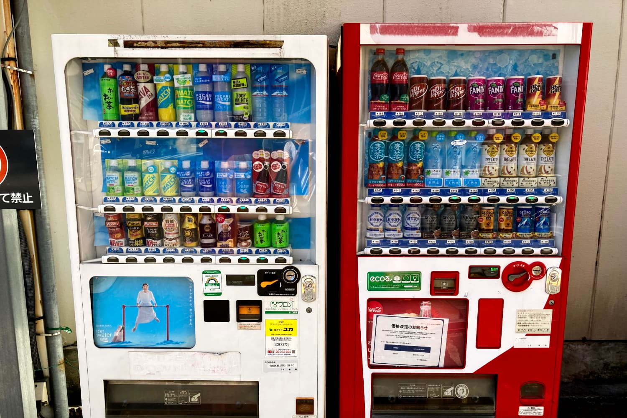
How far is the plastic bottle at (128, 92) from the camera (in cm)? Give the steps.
Edge pixels: (127, 63), (130, 121)
Physical size ≈ 31.7 cm
Size in pixels = √((130 − 127)² + (121 − 63)²) = 58 px
Focal length ≈ 380 px
Distance from the camera = focal length × physical size ÷ size in pixels = 380 × 31.7 ÷ 58 = 207.7 cm
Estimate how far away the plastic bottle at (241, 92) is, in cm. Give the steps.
Edge pixels: (240, 64), (242, 121)
Physical size ≈ 32.1 cm
Size in pixels = √((242 − 240)² + (121 − 64)²) = 57 px
Distance from the camera = focal length × physical size ÷ size in pixels = 380 × 32.1 ÷ 57 = 214.0 cm
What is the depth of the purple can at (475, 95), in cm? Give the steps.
Edge pixels: (476, 76), (475, 110)
Physical size ≈ 18.6 cm
Size in pixels = √((476 − 475)² + (110 − 76)²) = 34 px
Distance from the camera = focal length × physical size ÷ size in pixels = 380 × 18.6 ÷ 34 = 207.9 cm
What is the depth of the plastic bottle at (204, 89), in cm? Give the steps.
Edge pixels: (202, 63), (205, 121)
Physical size ≈ 32.2 cm
Size in pixels = √((205 − 202)² + (121 − 63)²) = 58 px
Distance from the camera = focal length × physical size ÷ size in pixels = 380 × 32.2 ÷ 58 = 211.0 cm
